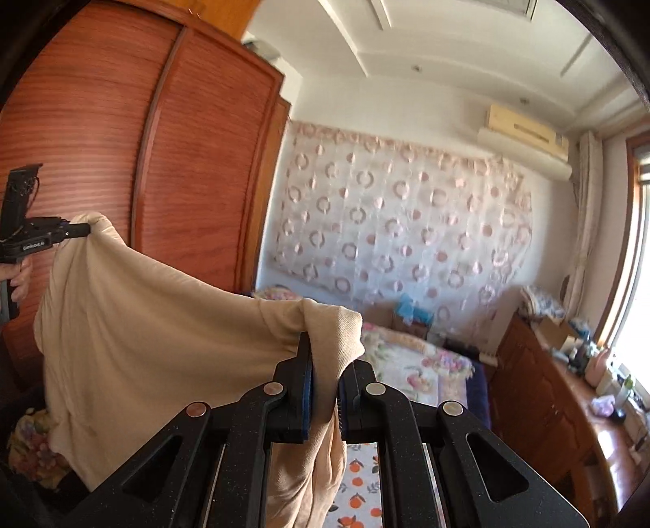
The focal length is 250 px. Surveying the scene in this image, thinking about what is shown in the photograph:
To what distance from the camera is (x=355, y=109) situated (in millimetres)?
1965

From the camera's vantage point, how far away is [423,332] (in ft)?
6.167

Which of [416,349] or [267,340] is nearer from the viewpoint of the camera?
[267,340]

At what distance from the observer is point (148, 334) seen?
146mm

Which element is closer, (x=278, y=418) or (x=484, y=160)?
(x=278, y=418)

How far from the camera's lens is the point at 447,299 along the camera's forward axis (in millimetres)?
1985

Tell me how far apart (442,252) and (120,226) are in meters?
2.136

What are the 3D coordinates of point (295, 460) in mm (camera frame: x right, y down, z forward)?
(-12, 84, 96)

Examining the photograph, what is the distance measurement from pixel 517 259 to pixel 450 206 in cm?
75.5

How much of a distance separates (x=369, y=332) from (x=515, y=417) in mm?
1169

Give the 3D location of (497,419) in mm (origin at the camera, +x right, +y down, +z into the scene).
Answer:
(1233, 991, 1265)

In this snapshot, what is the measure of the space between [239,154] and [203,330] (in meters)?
1.240

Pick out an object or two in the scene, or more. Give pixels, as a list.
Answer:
- wooden wardrobe (122, 142)

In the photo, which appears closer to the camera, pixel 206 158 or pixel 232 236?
pixel 206 158

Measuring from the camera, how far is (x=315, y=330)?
0.369 feet

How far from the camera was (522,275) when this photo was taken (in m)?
1.686

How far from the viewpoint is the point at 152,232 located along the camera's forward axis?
829 millimetres

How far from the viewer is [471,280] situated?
6.138 feet
